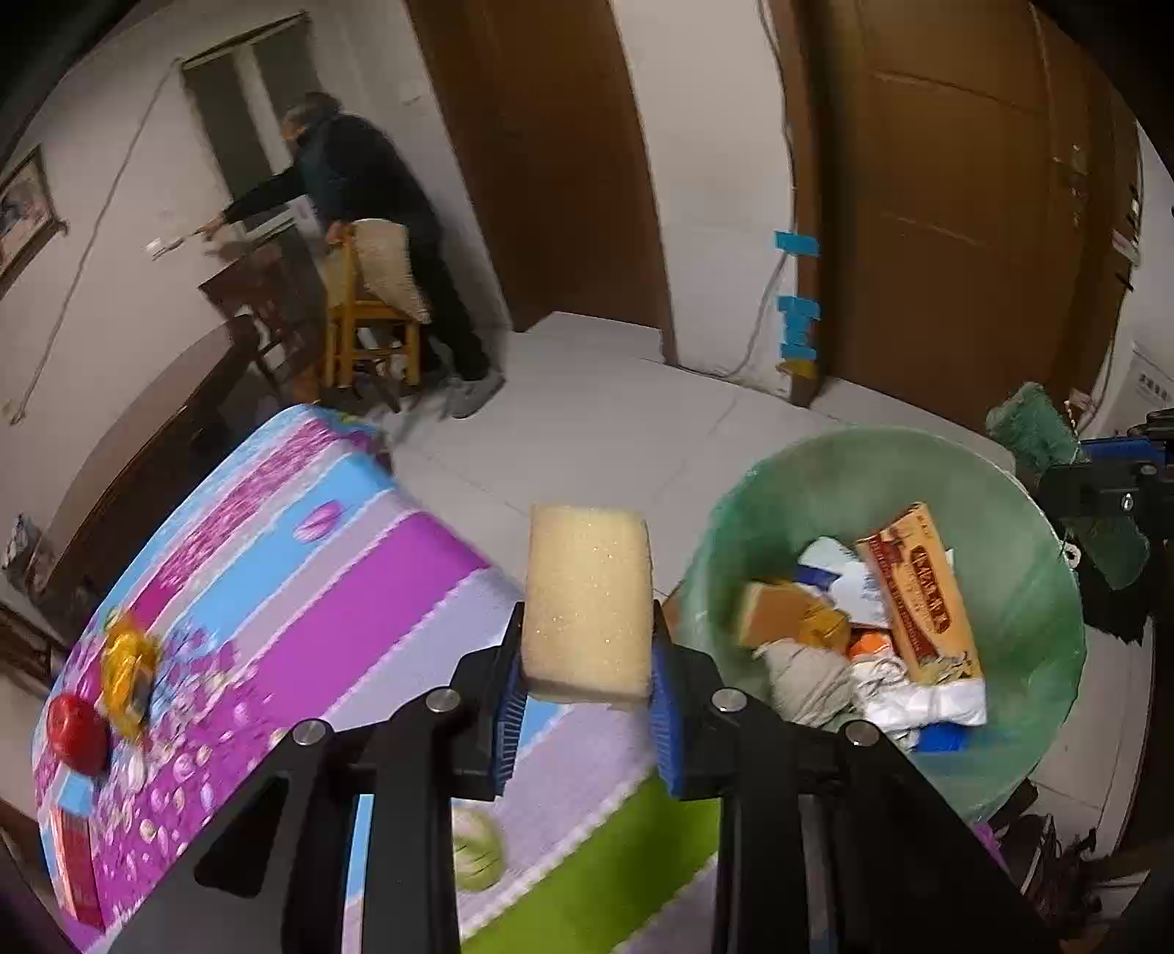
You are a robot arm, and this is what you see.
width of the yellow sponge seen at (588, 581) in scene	1.1 in
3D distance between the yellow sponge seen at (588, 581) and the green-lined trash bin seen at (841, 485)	9.2 in
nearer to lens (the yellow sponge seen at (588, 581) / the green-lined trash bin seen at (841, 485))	the yellow sponge
